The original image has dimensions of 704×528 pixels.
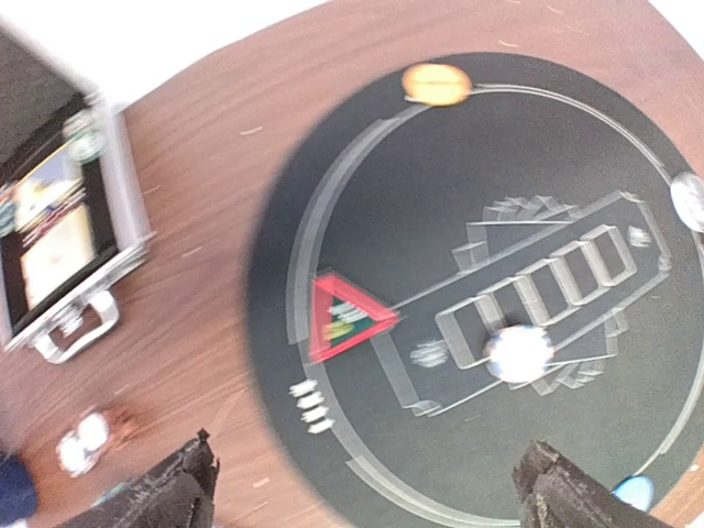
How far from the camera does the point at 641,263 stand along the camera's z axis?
0.268 meters

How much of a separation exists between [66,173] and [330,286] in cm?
31.6

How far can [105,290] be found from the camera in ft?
0.903

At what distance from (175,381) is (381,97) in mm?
310

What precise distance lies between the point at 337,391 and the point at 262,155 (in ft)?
0.689

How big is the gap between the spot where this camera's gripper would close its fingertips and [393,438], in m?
0.180

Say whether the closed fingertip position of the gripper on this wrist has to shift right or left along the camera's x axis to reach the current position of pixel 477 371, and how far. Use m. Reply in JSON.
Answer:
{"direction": "right", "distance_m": 0.086}

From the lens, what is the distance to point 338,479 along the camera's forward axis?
25.4 centimetres

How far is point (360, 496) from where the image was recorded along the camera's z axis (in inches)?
9.86

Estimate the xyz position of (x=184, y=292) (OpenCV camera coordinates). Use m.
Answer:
(-0.152, 0.015, 0.292)

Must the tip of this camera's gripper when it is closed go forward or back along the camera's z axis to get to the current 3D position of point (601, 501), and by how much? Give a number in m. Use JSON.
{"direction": "back", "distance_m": 0.037}

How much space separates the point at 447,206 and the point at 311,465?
230 millimetres

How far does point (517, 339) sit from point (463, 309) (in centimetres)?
4.8

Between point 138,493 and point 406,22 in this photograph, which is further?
point 406,22

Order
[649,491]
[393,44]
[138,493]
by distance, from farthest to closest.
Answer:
[393,44]
[649,491]
[138,493]

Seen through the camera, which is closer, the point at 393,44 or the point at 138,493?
the point at 138,493

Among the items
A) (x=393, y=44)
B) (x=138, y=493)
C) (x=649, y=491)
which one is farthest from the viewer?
(x=393, y=44)

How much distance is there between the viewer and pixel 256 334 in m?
0.280

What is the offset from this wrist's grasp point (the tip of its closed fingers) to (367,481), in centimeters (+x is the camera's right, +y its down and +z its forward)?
(0.4, 10.4, 15.9)

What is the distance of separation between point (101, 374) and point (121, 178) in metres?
0.185

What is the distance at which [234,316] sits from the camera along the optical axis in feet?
0.936

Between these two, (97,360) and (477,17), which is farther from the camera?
(477,17)

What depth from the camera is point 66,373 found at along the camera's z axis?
286 mm

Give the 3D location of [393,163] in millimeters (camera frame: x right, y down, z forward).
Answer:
(26, -93, 299)

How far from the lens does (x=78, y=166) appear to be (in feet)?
0.992

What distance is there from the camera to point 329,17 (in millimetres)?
343

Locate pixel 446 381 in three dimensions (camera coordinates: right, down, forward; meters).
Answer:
(0.063, 0.079, 0.263)
